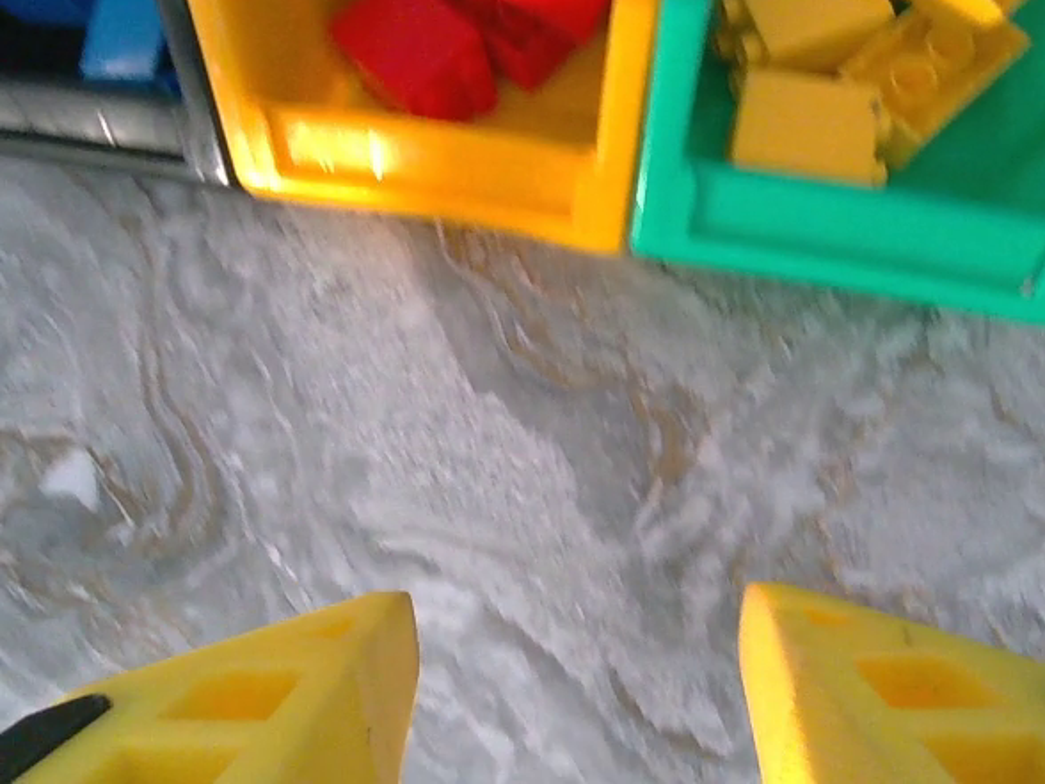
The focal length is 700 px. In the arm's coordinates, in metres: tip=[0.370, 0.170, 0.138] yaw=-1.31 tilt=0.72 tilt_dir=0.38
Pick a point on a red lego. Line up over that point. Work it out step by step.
Red lego: at (416, 50)
Where the gripper would land: (621, 581)
Offset right in the picture ≈ -0.054 m
Offset up in the picture ≈ 0.158 m
Picture right, in the arm's axes = (cos(yaw), sin(yaw)) = (cos(-1.31), sin(-1.31)) = (0.258, -0.966)
Picture up, in the arm's axes = (-sin(yaw), cos(yaw)) = (0.966, 0.258)
Move = offset right × picture right + offset up × picture up = -0.054 × (0.258, -0.966) + 0.158 × (0.966, 0.258) = (0.139, 0.093) m
Goal = tip + move = (0.370, 0.170) + (0.139, 0.093) = (0.509, 0.263) m
Length of the move = √(0.139² + 0.093²) = 0.167 m
Already lined up (within 0.02 m)? 0.167 ≥ 0.02, so no
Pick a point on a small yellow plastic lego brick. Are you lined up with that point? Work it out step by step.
Small yellow plastic lego brick: at (930, 68)
Where the gripper would land: (621, 581)
Offset right in the picture ≈ 0.098 m
Offset up in the picture ≈ 0.143 m
Picture right, in the arm's axes = (cos(yaw), sin(yaw)) = (cos(-1.31), sin(-1.31)) = (0.258, -0.966)
Picture up, in the arm's axes = (-sin(yaw), cos(yaw)) = (0.966, 0.258)
Move = offset right × picture right + offset up × picture up = 0.098 × (0.258, -0.966) + 0.143 × (0.966, 0.258) = (0.163, -0.058) m
Goal = tip + move = (0.370, 0.170) + (0.163, -0.058) = (0.533, 0.112) m
Length of the move = √(0.163² + (-0.058)²) = 0.173 m
Lined up (within 0.02 m)? 0.173 ≥ 0.02, so no
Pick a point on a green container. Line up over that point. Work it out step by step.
Green container: at (1008, 219)
Where the gripper would land: (621, 581)
Offset right in the picture ≈ 0.103 m
Offset up in the picture ≈ 0.086 m
Picture right, in the arm's axes = (cos(yaw), sin(yaw)) = (cos(-1.31), sin(-1.31)) = (0.258, -0.966)
Picture up, in the arm's axes = (-sin(yaw), cos(yaw)) = (0.966, 0.258)
Move = offset right × picture right + offset up × picture up = 0.103 × (0.258, -0.966) + 0.086 × (0.966, 0.258) = (0.110, -0.077) m
Goal = tip + move = (0.370, 0.170) + (0.110, -0.077) = (0.480, 0.093) m
Length of the move = √(0.110² + (-0.077)²) = 0.134 m
Already lined up (within 0.02 m)? 0.134 ≥ 0.02, so no
